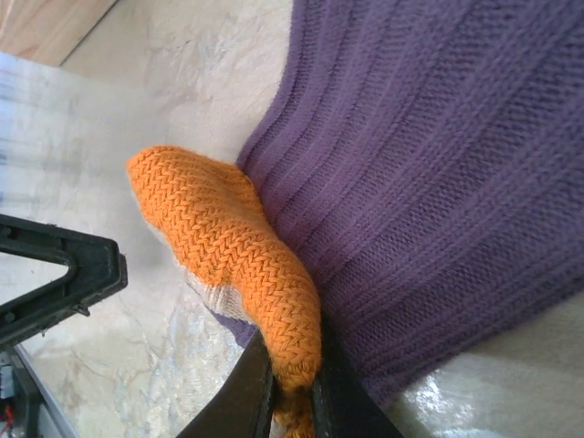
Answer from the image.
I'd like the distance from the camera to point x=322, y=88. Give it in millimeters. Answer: 104 mm
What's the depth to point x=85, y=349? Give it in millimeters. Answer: 250 mm
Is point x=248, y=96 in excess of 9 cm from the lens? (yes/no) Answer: yes
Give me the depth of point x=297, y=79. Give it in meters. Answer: 0.114 m
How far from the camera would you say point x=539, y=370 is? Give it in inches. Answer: 2.6 in
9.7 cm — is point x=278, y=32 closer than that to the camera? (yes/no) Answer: no
